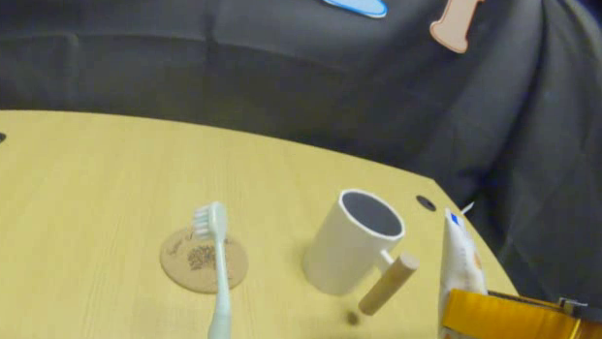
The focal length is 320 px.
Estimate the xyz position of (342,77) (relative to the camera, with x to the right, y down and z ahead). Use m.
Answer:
(0.120, -0.277, 0.783)

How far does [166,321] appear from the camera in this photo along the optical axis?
22.1 cm

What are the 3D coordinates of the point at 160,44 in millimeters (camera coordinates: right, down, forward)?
(-293, -351, 621)

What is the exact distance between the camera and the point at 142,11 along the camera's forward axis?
567mm

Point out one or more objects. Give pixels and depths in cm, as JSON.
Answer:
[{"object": "slim pale-green plastic toothbrush", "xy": [221, 330], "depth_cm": 12.4}, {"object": "light wooden table", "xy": [5, 311], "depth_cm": 14.8}, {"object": "round cork coaster", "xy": [191, 262], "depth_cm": 29.8}]

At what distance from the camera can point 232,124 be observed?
769 millimetres

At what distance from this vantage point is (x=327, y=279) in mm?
325

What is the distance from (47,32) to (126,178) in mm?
525

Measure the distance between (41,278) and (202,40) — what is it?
2.127ft

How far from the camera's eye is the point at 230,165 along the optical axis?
1.785 ft

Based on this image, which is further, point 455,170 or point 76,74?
point 455,170

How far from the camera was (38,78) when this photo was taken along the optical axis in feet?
1.739

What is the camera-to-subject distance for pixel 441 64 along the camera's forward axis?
78.8 centimetres

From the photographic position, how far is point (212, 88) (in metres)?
0.712

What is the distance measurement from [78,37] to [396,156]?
938 mm

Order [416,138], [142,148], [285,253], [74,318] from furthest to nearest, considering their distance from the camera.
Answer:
[416,138] > [142,148] > [285,253] > [74,318]

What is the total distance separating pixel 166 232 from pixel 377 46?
0.737m

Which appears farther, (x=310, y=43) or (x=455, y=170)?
(x=455, y=170)
